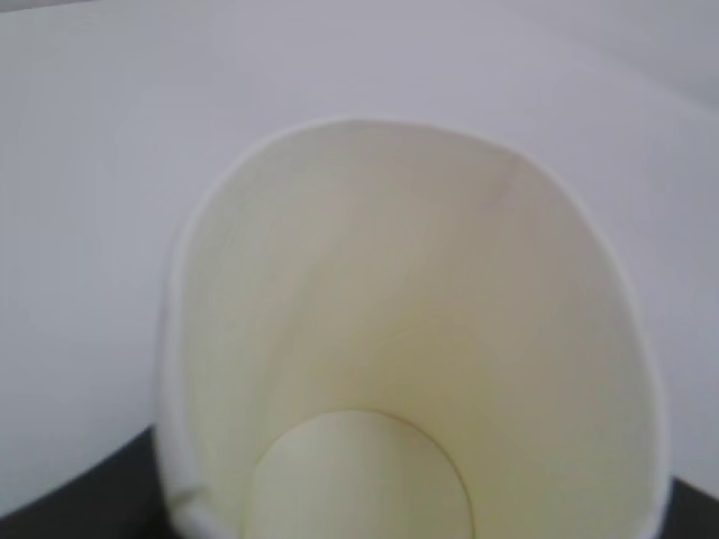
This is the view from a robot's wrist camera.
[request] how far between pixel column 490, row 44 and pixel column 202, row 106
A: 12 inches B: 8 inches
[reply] B
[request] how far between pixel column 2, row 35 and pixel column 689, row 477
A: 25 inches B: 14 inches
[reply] B
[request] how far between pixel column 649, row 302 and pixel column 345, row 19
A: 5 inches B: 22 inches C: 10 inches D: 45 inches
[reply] C
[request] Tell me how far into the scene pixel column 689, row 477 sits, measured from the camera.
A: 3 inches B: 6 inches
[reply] B
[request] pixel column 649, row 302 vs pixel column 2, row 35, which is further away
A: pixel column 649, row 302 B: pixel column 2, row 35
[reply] B
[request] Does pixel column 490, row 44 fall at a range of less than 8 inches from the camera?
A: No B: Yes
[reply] A
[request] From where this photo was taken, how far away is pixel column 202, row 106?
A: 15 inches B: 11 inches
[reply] B
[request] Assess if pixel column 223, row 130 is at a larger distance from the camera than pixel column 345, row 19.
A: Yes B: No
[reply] B
